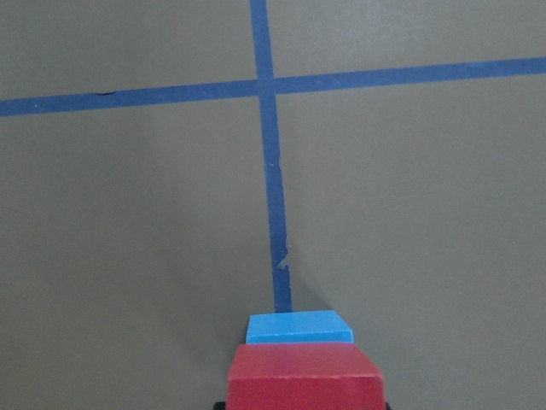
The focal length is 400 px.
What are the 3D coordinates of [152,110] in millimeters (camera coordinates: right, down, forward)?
(-70, -56, 231)

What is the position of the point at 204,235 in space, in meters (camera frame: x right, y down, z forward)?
(-0.039, 0.016, 0.227)

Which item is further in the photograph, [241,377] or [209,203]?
[209,203]

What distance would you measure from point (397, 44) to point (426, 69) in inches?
0.88

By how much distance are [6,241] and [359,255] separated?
0.203m

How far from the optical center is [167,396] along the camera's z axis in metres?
0.222

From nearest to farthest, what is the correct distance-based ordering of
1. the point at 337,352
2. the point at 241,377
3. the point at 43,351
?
the point at 241,377
the point at 337,352
the point at 43,351

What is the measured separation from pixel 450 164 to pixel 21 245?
0.252 metres

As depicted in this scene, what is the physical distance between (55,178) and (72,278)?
58 mm

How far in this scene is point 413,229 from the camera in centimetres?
22.8

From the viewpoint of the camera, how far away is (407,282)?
226 millimetres

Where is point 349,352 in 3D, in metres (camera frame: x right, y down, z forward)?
(0.029, 0.056, 0.152)

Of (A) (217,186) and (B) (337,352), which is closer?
(B) (337,352)

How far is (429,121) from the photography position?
23.1cm

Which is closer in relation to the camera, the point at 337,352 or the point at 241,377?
the point at 241,377

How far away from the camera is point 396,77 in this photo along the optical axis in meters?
0.233

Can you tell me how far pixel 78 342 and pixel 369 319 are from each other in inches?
6.53

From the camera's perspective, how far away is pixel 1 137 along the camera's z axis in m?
0.230

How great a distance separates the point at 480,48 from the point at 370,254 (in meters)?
0.138

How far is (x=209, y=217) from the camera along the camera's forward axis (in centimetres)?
22.8

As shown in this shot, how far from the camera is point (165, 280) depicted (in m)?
0.226

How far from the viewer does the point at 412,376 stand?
0.223 m

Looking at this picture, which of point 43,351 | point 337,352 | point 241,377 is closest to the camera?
point 241,377
